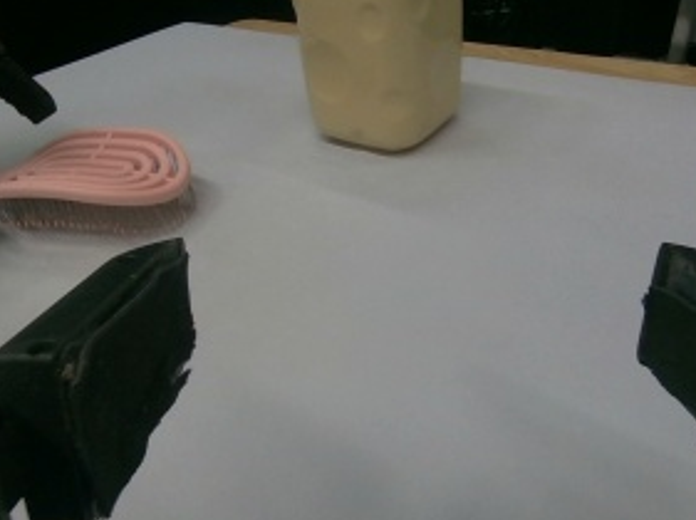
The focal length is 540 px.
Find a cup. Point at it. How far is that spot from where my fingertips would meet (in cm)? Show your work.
Where the fingertips would meet: at (403, 271), depth ~ 11.2 cm
Cup: at (377, 40), depth ~ 29.1 cm
Forward = object depth - fingertip depth = 29.1 - 11.2 = 17.9 cm
Right of the fingertips ~ 0.1 cm
Down from the fingertips ~ -11.4 cm
Distance = sqrt(forward**2 + right**2 + down**2) = sqrt(17.9**2 + 0.1**2 + (-11.4)**2) = 21.2 cm
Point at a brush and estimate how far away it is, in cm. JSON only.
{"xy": [90, 177], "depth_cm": 29.0}
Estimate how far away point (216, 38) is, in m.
0.614
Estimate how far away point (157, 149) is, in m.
0.305
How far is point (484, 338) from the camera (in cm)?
20.8
